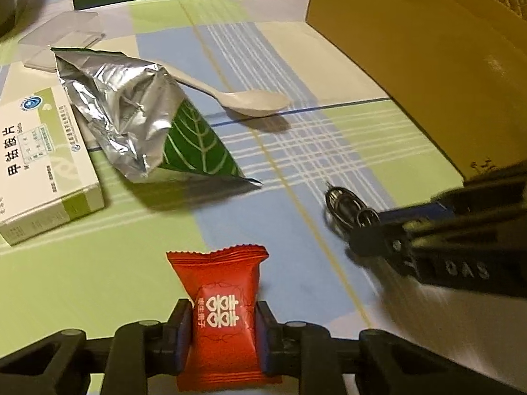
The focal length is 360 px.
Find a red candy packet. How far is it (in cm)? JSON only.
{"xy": [219, 281], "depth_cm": 14.6}
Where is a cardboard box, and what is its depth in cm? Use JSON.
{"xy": [44, 181], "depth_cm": 19.1}
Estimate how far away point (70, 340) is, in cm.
8.7
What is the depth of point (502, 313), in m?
0.192
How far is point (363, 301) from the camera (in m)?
0.192
